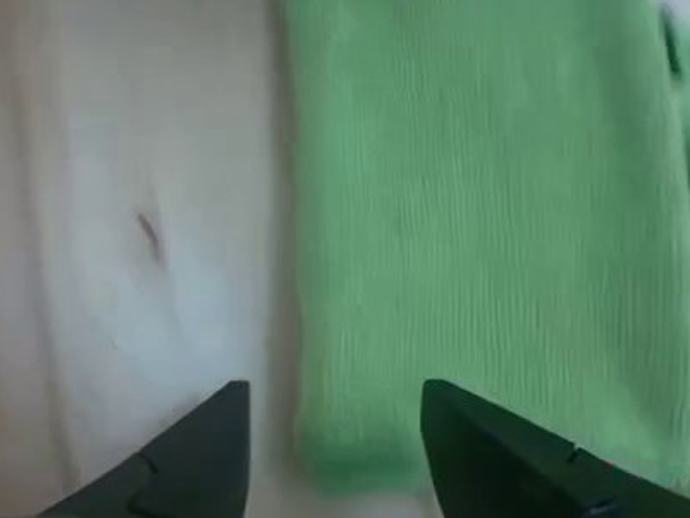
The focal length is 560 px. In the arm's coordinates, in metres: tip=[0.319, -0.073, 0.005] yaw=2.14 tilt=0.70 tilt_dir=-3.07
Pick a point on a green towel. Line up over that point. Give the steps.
Green towel: pixel (566, 195)
Going straight down, the gripper lands at: (316, 401)
Gap right in the image: about 0.063 m
Gap up in the image: about 0.052 m
Image right, in the arm's axes = (cos(yaw), sin(yaw)) = (cos(2.14), sin(2.14)) = (-0.539, 0.842)
Image up, in the arm's axes = (-sin(yaw), cos(yaw)) = (-0.842, -0.539)
Move = gap right * image right + gap up * image up = 0.063 * (-0.539, 0.842) + 0.052 * (-0.842, -0.539) = (-0.078, 0.025) m
New position = tip + move = (0.319, -0.073) + (-0.078, 0.025) = (0.241, -0.048) m
Distance to move = sqrt((-0.078)^2 + 0.025^2) = 0.082 m
Already lined up (within 0.02 m)? 0.082 >= 0.02, so no
